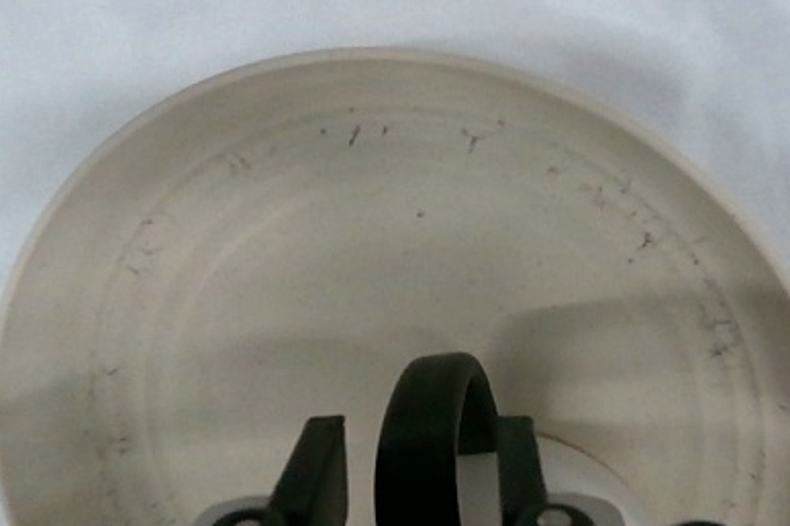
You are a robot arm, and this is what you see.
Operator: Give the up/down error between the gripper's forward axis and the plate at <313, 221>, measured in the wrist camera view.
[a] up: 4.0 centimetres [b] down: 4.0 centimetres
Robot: [a] up: 4.0 centimetres
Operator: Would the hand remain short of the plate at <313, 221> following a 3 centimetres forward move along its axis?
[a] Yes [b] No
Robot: [a] Yes
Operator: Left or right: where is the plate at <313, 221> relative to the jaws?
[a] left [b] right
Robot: [a] left
